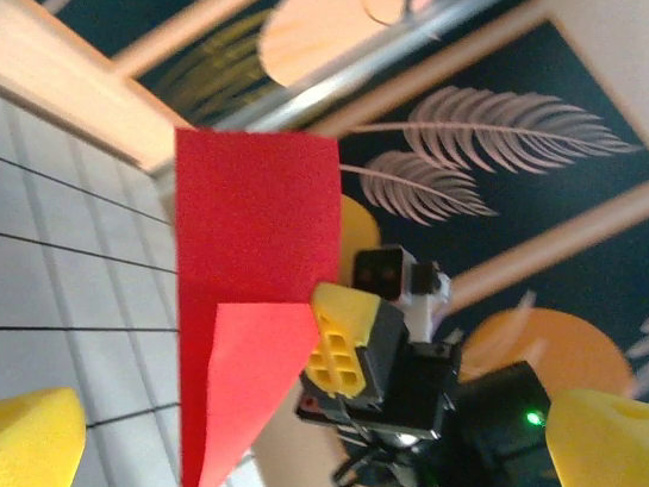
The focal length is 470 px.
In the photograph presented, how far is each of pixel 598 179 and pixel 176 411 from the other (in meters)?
0.679

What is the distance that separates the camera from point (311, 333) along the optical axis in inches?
9.84

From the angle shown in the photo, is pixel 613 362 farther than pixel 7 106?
Yes

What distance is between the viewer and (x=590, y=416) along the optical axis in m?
0.083

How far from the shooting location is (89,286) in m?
0.534

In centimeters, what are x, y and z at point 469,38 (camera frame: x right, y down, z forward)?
(24.6, -34.8, 80.3)

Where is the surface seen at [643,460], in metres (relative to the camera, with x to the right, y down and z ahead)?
(0.047, 0.032, 0.071)

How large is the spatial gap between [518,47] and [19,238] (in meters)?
0.769

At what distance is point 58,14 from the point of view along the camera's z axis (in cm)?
52.0

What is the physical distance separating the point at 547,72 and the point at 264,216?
2.289 feet

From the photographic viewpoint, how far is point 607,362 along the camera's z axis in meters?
0.668

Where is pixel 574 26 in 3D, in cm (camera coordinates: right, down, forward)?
(39.6, -34.4, 75.3)

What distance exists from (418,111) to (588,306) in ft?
1.322

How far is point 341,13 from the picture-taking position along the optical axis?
743 millimetres

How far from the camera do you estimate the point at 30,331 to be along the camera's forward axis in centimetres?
42.4

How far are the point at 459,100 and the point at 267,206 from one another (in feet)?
2.120

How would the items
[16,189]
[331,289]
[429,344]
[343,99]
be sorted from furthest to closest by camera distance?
[343,99], [16,189], [429,344], [331,289]

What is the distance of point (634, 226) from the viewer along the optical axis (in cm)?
69.1

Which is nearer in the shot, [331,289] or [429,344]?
[331,289]

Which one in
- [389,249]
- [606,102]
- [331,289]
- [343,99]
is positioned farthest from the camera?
[343,99]

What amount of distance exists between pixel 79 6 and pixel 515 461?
0.621 m

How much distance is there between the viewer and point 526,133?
0.753m
